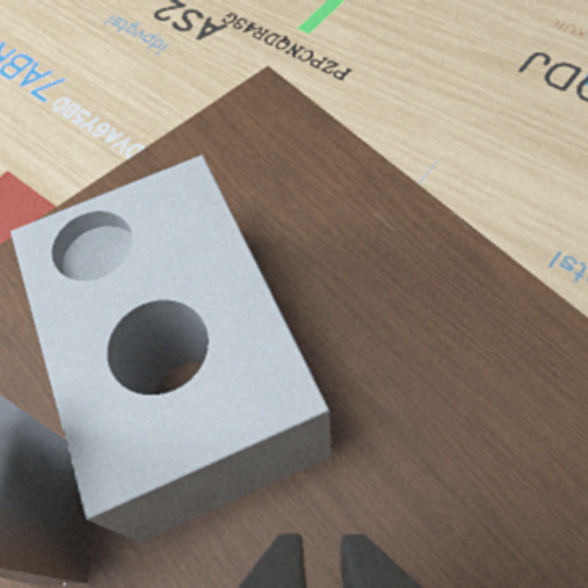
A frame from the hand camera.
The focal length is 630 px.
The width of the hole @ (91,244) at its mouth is 1.4 inches.
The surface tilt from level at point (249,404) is 0°.
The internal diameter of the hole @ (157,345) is 1.6 inches.
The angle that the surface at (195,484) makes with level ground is 90°.
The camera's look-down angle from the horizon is 62°.
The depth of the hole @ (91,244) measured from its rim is 0.5 inches.
